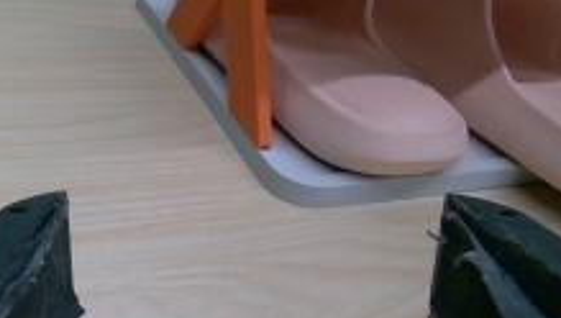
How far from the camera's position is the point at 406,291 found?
226mm

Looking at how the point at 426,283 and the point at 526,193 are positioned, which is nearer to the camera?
the point at 426,283

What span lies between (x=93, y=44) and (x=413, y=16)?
19.3cm

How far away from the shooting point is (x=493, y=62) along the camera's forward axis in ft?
1.021

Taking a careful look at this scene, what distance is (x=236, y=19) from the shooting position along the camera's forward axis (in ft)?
0.909

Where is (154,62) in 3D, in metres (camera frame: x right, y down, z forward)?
(-0.078, -0.059, 0.343)

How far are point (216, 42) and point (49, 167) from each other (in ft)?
0.423

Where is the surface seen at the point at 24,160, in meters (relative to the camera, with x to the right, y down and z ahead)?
(-0.112, 0.000, 0.232)

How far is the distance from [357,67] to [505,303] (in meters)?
0.223

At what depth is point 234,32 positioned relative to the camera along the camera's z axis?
279 millimetres

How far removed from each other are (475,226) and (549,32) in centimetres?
29.5

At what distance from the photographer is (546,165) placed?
0.995 feet

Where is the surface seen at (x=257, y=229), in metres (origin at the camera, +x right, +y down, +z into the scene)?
(-0.010, 0.030, 0.234)

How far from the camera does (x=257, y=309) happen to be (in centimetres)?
19.7

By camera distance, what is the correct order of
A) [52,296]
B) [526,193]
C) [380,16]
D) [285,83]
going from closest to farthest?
1. [52,296]
2. [285,83]
3. [526,193]
4. [380,16]

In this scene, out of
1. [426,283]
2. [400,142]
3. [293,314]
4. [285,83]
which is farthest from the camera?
[285,83]

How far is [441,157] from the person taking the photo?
27.3 centimetres

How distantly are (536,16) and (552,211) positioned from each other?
0.116 meters

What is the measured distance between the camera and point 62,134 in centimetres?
25.5

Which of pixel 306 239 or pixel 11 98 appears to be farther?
pixel 11 98

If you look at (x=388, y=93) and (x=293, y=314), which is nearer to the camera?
(x=293, y=314)

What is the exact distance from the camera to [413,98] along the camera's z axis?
0.919 feet

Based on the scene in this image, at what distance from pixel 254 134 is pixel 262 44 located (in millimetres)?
42
